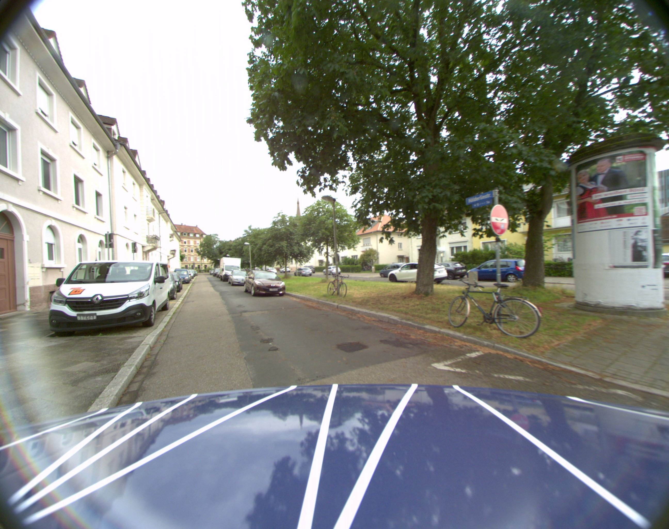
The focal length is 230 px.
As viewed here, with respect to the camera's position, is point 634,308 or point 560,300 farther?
point 560,300

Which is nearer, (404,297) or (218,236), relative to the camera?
(404,297)

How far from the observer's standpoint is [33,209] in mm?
8851

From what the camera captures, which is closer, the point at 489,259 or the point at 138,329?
the point at 138,329

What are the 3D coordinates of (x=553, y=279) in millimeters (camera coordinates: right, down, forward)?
(15531, 877, 16768)

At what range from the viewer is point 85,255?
41.9 feet

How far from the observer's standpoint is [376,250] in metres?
39.9

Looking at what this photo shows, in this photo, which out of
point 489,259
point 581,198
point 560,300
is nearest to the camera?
point 581,198

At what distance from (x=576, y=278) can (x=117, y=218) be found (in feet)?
81.2

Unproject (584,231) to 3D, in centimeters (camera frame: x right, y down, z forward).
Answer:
(609, -88, 577)

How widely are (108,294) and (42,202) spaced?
7741 mm

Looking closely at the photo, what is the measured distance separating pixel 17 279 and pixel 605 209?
17.5m

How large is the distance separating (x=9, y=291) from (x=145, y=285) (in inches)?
229

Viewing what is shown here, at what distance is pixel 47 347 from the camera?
5145 millimetres

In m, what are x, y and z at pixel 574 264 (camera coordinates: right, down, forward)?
(6.17, -0.07, 6.07)

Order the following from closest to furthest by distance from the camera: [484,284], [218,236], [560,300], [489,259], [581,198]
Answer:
[581,198] < [560,300] < [484,284] < [489,259] < [218,236]

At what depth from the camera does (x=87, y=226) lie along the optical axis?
1308cm

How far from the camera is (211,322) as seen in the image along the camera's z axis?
7448 millimetres

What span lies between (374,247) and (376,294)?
31.2 metres

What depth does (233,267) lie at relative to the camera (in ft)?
97.7

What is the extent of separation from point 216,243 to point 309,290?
243 ft

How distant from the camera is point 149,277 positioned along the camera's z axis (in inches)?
275

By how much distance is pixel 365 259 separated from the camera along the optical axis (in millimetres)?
39823
